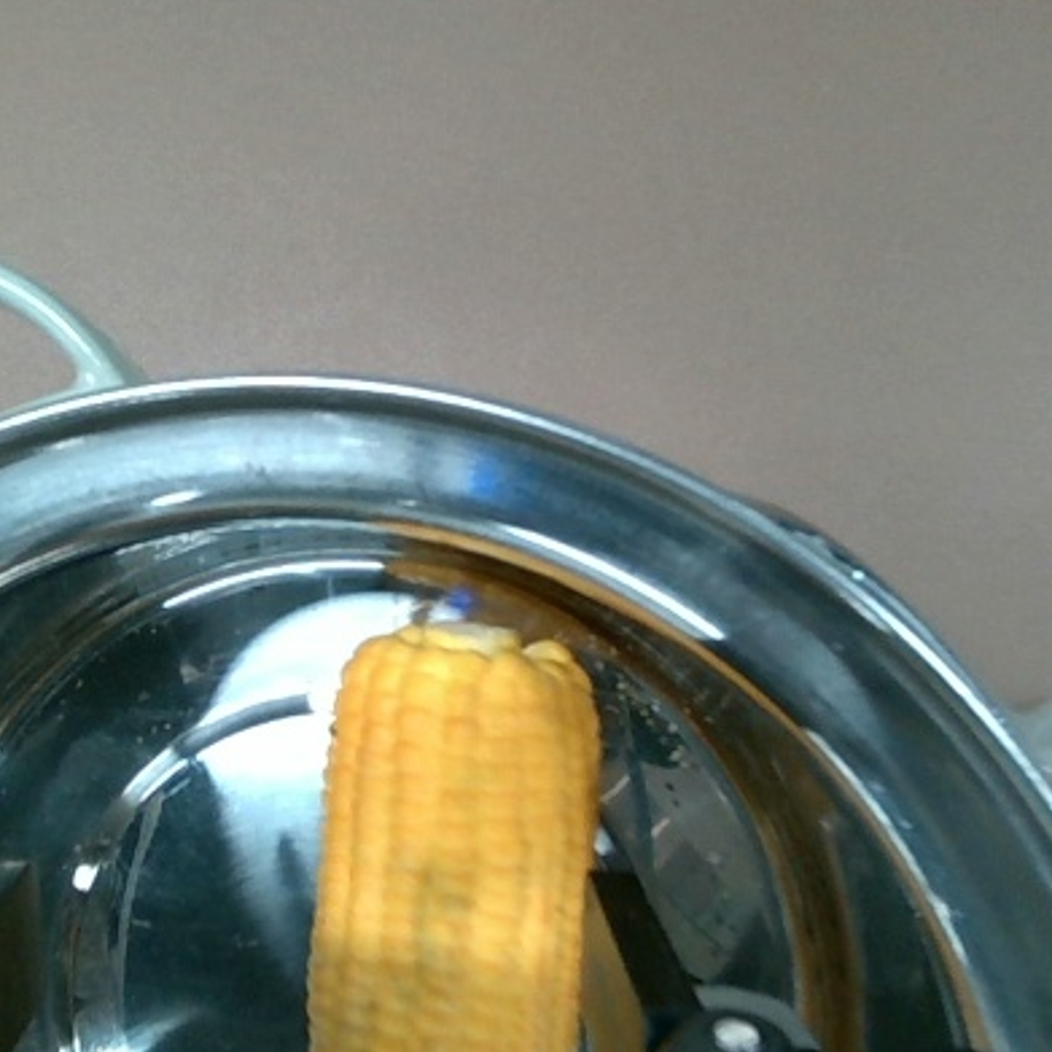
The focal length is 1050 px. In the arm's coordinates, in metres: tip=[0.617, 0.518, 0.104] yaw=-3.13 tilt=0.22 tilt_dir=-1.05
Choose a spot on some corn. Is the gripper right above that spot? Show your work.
Corn: pixel (464, 765)
Going straight down, the gripper lands at: (320, 905)
Offset right in the image ≈ 0.023 m
Offset up in the image ≈ 0.024 m
Image right, in the arm's axes = (cos(yaw), sin(yaw)) = (cos(-3.13), sin(-3.13)) = (-1.000, -0.012)
Image up, in the arm's axes = (-sin(yaw), cos(yaw)) = (0.012, -1.000)
Move = offset right · image right + offset up · image up = 0.023 · (-1.000, -0.012) + 0.024 · (0.012, -1.000) = (-0.023, -0.024) m
Target = tip + move = (0.617, 0.518) + (-0.023, -0.024) = (0.594, 0.494) m
Distance to move = √((-0.023)² + (-0.024)²) = 0.033 m
Lined up (within 0.02 m)? 0.033 ≥ 0.02, so no
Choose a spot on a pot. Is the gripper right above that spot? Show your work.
Pot: pixel (55, 644)
Going straight down, the gripper lands at: (320, 905)
Offset right in the image ≈ -0.058 m
Offset up in the image ≈ 0.041 m
Image right, in the arm's axes = (cos(yaw), sin(yaw)) = (cos(-3.13), sin(-3.13)) = (-1.000, -0.012)
Image up, in the arm's axes = (-sin(yaw), cos(yaw)) = (0.012, -1.000)
Move = offset right · image right + offset up · image up = -0.058 · (-1.000, -0.012) + 0.041 · (0.012, -1.000) = (0.058, -0.040) m
Target = tip + move = (0.617, 0.518) + (0.058, -0.040) = (0.675, 0.478) m
Distance to move = √(0.058² + (-0.040)²) = 0.070 m
Lined up (within 0.02 m)? 0.070 ≥ 0.02, so no
